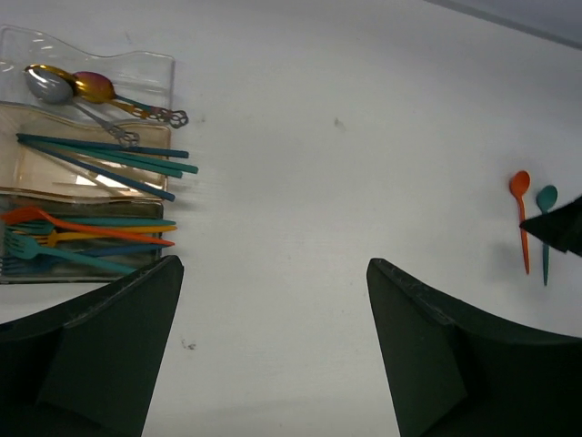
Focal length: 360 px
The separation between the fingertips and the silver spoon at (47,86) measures 38.2 centimeters.
